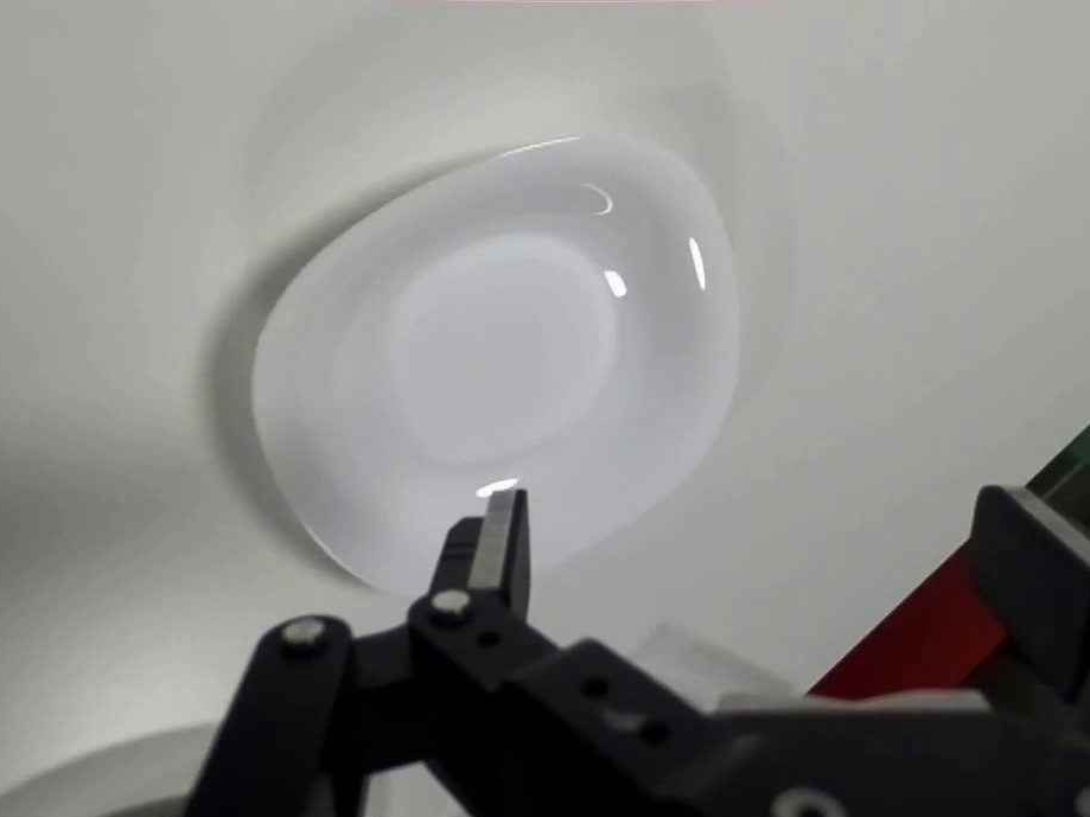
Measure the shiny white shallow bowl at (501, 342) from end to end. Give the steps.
True size ~ 21.0 cm
Edge pixels: (276, 481), (729, 254)
Size in pixels = sqrt((729 - 276)**2 + (481 - 254)**2) = 507 px
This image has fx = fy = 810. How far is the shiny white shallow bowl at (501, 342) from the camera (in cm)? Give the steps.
Depth = focal length * true size / size in pixels = 810 * 21.0 / 507 = 33.6 cm
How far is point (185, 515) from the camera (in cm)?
33.6
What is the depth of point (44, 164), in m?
0.247
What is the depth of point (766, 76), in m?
0.346
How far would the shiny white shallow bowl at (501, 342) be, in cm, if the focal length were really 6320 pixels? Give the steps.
Depth = focal length * true size / size in pixels = 6320 * 21.0 / 507 = 261.8 cm
